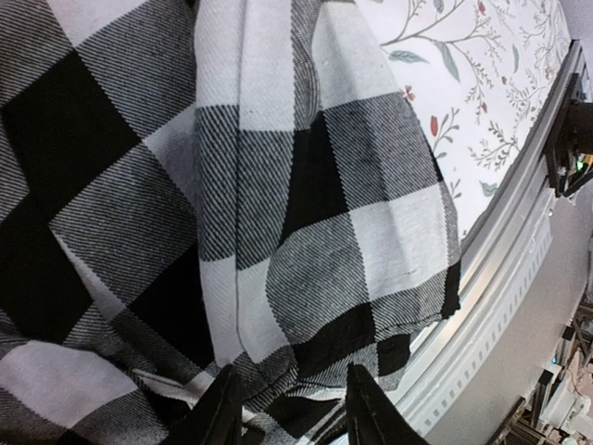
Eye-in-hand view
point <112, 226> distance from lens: 89 mm.
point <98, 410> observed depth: 82 mm.
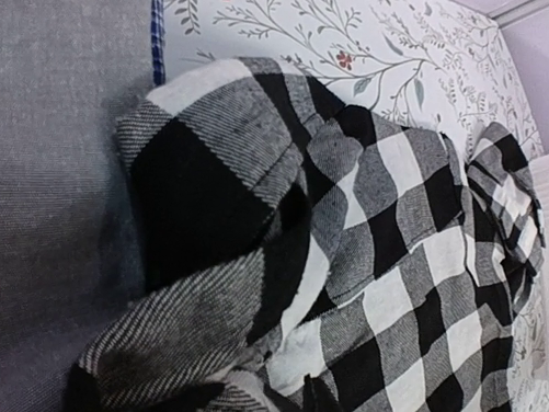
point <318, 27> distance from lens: 240 mm.
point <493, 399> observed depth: 285 mm.
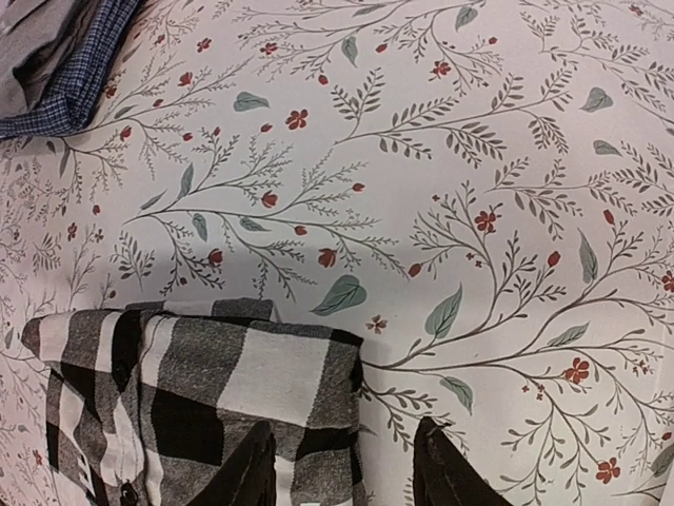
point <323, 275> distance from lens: 213 mm.
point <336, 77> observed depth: 238 mm.
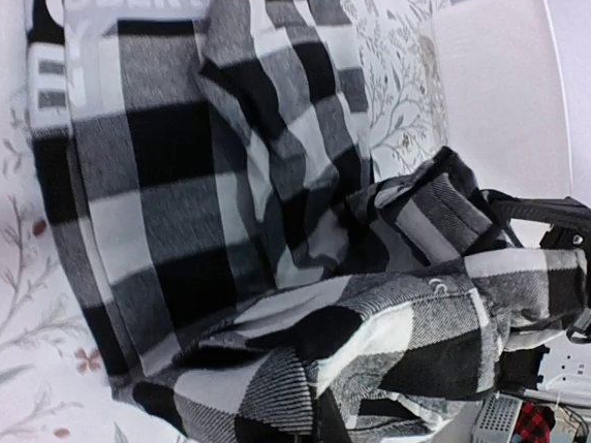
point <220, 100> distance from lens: 160 mm.
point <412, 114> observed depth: 365 mm.
